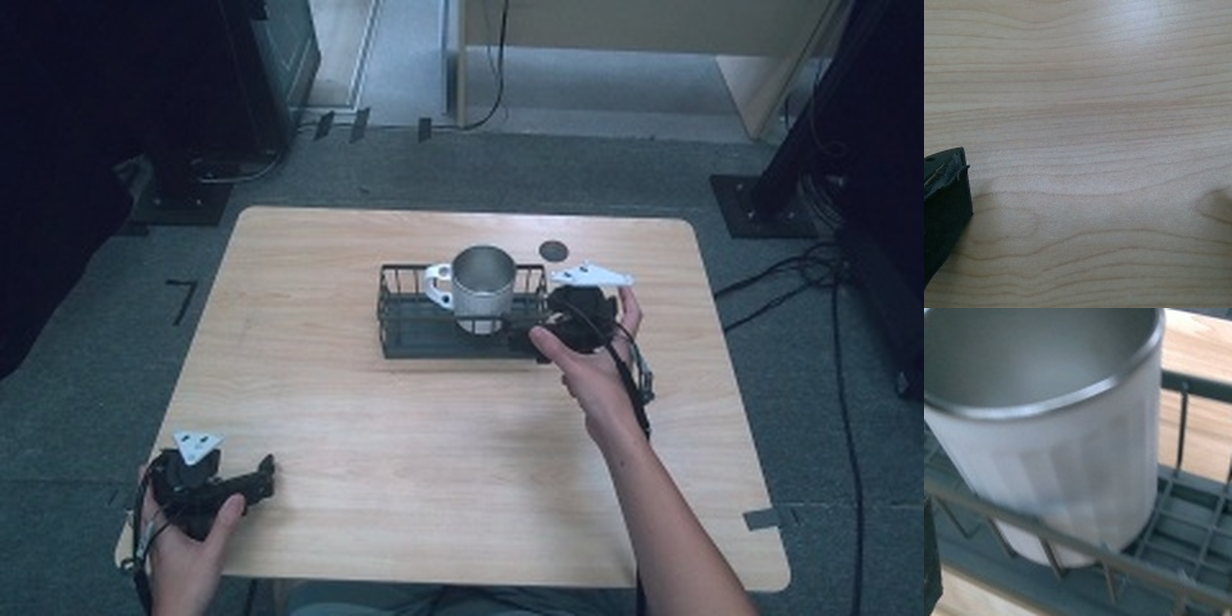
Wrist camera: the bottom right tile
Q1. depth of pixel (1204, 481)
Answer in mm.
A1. The camera is 214 mm from pixel (1204, 481).

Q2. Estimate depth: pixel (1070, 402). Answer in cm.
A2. 10.9 cm or so.

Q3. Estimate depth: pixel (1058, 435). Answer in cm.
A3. It's 11.6 cm away.

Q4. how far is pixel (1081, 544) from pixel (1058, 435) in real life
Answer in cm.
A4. My estimate is 4.2 cm.

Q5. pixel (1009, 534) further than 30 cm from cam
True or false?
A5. False.

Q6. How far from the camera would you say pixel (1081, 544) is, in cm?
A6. Approximately 13.8 cm.

